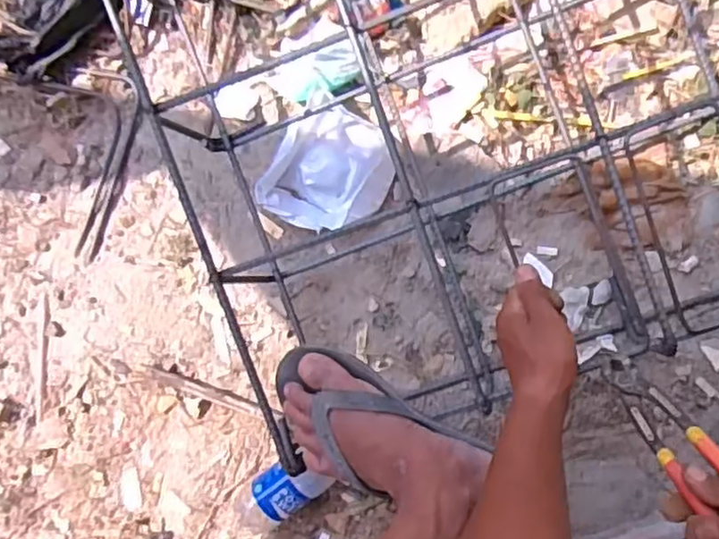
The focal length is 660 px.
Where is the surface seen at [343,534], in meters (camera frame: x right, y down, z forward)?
(-0.018, 0.330, 0.816)

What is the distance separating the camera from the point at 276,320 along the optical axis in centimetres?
88.0

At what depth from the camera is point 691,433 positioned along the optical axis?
48.7cm

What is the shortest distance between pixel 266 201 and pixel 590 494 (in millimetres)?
539

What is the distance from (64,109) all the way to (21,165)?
0.330ft

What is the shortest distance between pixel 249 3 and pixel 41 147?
14.04 inches

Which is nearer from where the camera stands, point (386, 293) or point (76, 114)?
point (386, 293)

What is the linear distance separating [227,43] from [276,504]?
0.606 meters

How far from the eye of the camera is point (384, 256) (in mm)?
846

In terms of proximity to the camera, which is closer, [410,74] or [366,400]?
[366,400]

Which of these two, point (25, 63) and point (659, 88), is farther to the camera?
point (25, 63)

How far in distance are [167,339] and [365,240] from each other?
0.297 m

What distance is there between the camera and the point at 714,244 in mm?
739

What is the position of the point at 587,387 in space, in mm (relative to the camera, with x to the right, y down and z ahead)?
(273, 141, 753)

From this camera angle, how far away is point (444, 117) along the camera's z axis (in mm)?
832

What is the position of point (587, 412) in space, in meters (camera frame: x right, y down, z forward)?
(0.271, 0.170, 0.749)

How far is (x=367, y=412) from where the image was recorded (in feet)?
1.918

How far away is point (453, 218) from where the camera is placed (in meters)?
0.816

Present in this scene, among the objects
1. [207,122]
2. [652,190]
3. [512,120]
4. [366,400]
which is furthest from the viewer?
[207,122]

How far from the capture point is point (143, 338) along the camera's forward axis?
911 millimetres

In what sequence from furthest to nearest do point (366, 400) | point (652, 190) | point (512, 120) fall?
point (512, 120) → point (652, 190) → point (366, 400)

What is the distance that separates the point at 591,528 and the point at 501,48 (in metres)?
0.597

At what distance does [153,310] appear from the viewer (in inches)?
35.89
